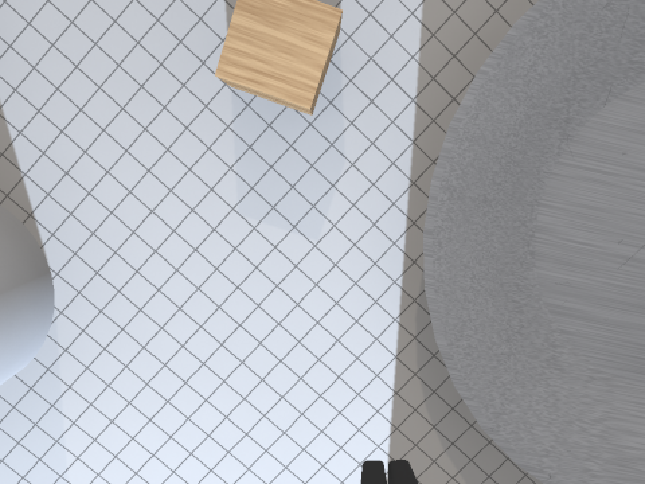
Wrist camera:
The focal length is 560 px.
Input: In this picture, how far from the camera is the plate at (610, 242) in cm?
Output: 21.3 centimeters
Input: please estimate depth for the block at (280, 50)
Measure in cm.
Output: 17.5 centimeters
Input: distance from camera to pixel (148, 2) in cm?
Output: 20.3 centimeters
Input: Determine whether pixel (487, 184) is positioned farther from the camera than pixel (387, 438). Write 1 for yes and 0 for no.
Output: 0
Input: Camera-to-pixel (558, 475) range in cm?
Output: 20.8 centimeters
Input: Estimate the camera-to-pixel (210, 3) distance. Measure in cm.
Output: 20.3 centimeters
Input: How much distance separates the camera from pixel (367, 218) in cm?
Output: 21.6 centimeters
